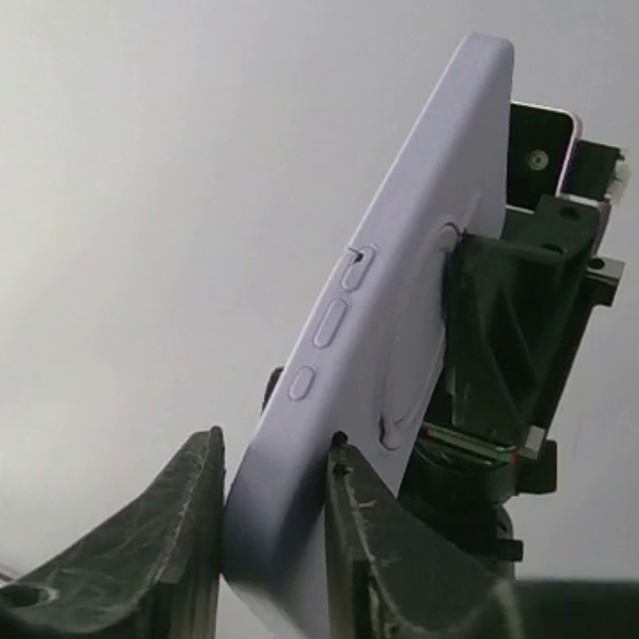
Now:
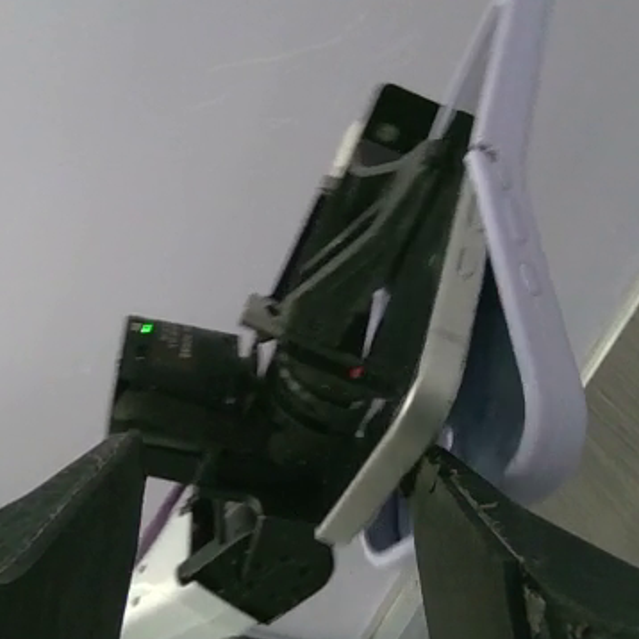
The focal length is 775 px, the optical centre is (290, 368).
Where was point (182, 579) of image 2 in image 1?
out of view
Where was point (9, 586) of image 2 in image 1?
on the gripper
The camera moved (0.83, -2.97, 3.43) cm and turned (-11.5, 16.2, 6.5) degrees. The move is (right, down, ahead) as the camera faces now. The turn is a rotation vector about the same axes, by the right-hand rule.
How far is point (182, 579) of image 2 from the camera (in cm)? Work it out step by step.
Match in image 1: out of view, so can't triangulate
Estimated depth ≈ 37.9 cm
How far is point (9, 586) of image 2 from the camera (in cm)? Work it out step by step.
Match in image 1: it moves with the camera, so can't triangulate
Estimated depth ≈ 7.8 cm
